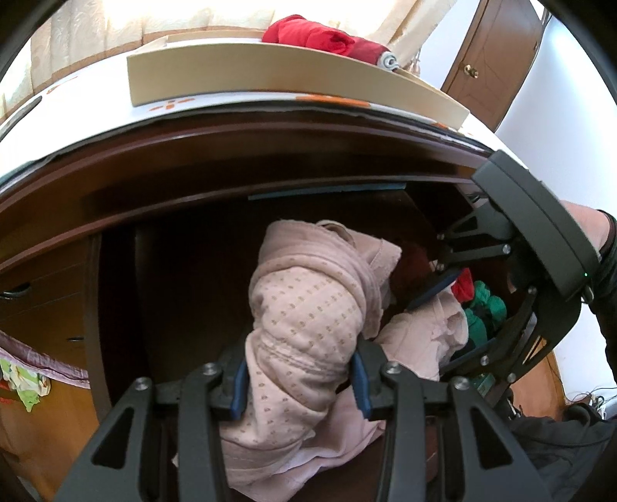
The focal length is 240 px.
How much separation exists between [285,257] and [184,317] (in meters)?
0.13

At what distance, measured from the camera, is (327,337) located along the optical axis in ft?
0.25

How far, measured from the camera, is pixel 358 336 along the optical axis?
94 mm

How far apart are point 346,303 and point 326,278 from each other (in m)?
0.01

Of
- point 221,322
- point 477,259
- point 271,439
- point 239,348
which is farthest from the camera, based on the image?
point 221,322

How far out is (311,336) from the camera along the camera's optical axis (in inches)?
2.95

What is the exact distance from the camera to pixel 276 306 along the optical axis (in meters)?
0.08

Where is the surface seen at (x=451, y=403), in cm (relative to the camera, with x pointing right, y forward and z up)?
(4.8, 5.4, -4.4)

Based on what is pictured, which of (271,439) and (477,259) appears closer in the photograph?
(271,439)

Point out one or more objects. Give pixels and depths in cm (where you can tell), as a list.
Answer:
- open dark wooden drawer (185,293): 18.6 cm
- beige tray (269,80)

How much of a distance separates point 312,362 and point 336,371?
12mm

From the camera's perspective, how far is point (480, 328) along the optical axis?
201 mm

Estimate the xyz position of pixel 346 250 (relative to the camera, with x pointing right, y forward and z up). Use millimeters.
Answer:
(19, 97, 5)

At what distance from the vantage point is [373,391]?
0.213ft

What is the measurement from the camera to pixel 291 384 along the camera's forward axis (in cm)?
7.1

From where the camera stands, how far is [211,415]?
5.5 cm

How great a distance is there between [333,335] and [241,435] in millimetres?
49

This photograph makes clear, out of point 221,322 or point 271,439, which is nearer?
point 271,439
